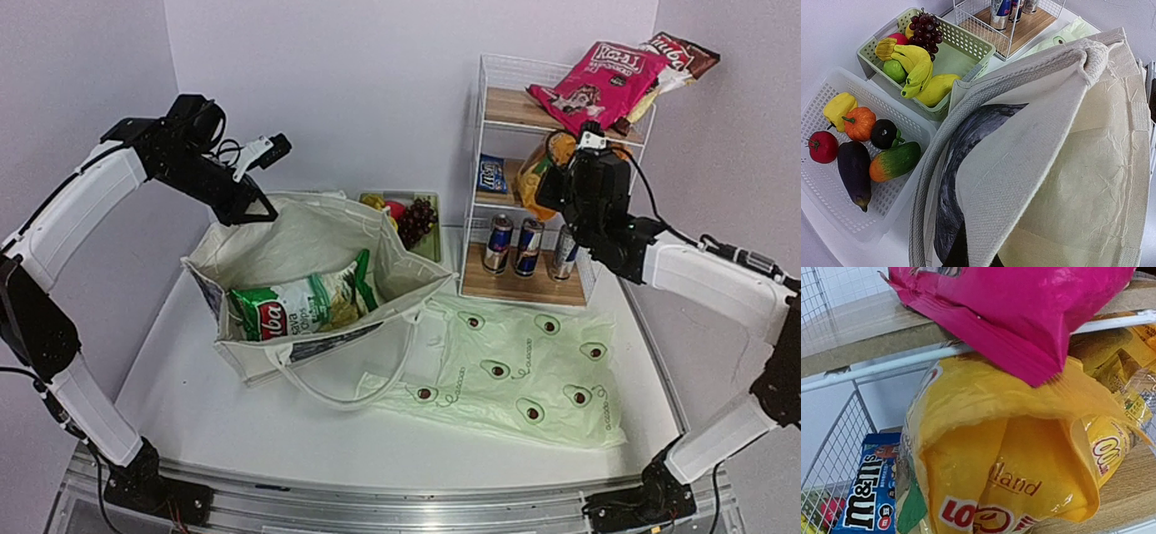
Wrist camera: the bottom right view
(1) Relative to the surface at [1115, 322], how far back does the surface at [1124, 521] sit? Measure in m.
Solution: 0.085 m
(2) I need to know: is the surface at [880, 344] nearer the camera than the surface at [1029, 286] is?
Solution: no
(3) From this vantage point, how far off is the surface at [1015, 509]? Measure in m.
Solution: 0.088 m
